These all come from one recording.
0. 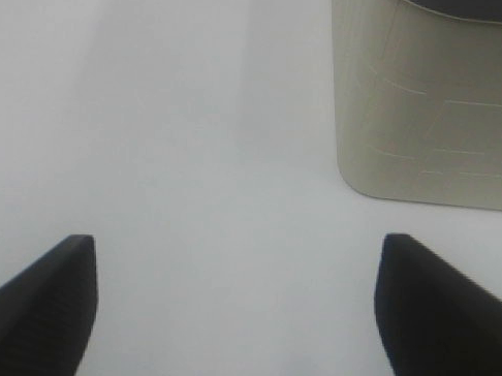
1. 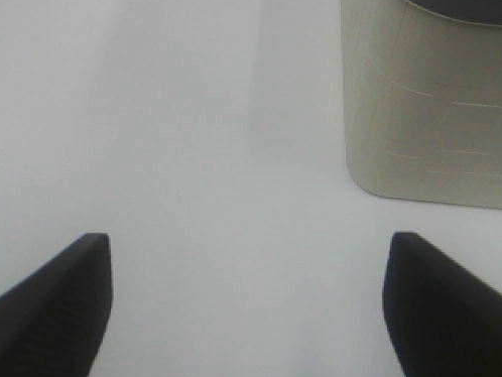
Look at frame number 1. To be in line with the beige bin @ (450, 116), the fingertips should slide 13.0 centimetres right.
